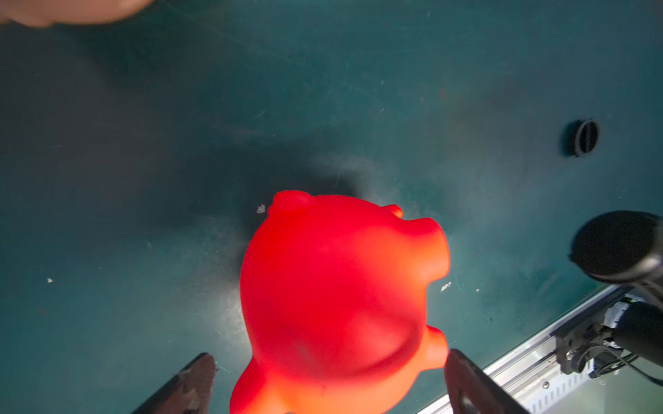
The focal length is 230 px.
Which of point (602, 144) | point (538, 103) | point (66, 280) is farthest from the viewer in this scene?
point (602, 144)

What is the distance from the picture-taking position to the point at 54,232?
0.455 ft

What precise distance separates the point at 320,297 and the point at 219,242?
10.1 centimetres

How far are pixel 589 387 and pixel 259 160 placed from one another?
1.819 ft

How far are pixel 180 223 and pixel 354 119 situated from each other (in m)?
0.140

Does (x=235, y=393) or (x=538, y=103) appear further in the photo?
(x=538, y=103)

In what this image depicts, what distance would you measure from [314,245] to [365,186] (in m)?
0.096

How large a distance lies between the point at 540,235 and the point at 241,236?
30.7cm

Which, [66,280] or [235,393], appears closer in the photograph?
[235,393]

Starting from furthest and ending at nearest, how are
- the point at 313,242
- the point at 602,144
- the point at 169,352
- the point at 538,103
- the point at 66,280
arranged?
the point at 602,144 > the point at 538,103 > the point at 169,352 > the point at 66,280 > the point at 313,242

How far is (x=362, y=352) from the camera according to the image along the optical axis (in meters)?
0.094

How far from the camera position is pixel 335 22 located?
0.155 metres

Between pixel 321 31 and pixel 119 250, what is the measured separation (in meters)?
0.188

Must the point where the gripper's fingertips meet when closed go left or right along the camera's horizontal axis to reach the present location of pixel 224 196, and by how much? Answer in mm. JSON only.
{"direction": "left", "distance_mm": 71}

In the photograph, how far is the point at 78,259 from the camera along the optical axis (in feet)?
0.475

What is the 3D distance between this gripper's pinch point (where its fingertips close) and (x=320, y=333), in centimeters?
0.6

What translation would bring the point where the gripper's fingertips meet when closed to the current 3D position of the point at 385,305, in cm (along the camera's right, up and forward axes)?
(2.4, 1.5, 0.2)

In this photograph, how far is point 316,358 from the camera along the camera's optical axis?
96 mm

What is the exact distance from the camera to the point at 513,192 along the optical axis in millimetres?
229

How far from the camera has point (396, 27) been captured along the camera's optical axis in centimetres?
16.6

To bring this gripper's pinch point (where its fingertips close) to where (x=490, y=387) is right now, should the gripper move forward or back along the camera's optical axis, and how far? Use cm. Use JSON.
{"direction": "back", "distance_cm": 2.5}

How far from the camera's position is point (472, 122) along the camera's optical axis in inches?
7.87

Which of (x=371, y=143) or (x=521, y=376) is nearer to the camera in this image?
(x=371, y=143)

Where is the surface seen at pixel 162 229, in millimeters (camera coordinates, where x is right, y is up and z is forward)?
(-110, -9, 154)

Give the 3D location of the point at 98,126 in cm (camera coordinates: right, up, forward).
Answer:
(-13.3, 4.8, 13.4)

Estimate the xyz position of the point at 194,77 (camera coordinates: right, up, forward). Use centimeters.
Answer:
(-8.2, 7.8, 14.1)

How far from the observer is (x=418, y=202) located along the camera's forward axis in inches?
7.98
